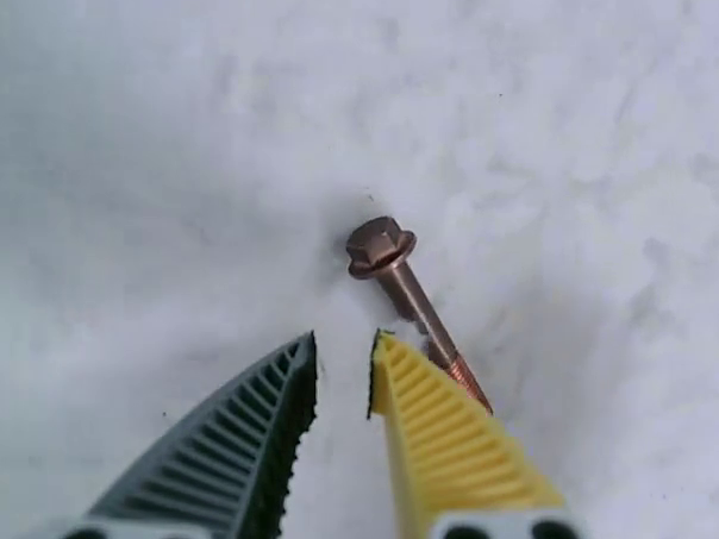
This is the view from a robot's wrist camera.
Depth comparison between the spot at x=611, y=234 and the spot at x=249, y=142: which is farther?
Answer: the spot at x=611, y=234
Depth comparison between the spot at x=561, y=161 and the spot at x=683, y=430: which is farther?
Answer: the spot at x=683, y=430
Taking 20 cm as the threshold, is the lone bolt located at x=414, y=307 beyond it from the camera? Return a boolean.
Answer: false
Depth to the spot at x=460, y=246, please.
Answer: 15.2 cm
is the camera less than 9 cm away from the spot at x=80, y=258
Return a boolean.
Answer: false
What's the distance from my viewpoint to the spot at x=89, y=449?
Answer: 15.5 cm
